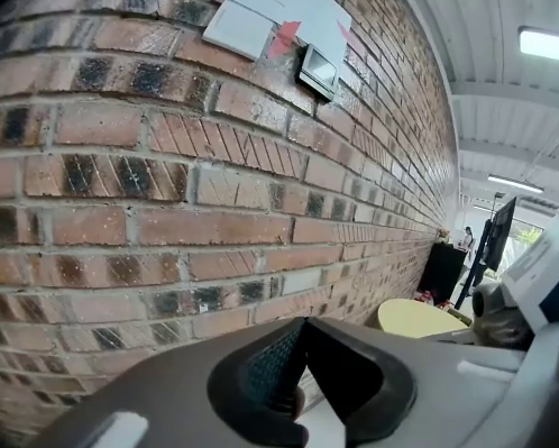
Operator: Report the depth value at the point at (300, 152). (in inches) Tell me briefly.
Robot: Approximately 11.6 inches.
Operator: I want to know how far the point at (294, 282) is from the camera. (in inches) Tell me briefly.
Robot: Roughly 14.3 inches from the viewpoint.
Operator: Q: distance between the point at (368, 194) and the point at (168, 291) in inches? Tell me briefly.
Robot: Looks like 20.2 inches.
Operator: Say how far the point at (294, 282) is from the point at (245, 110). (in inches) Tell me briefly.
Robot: Estimated: 13.2 inches.
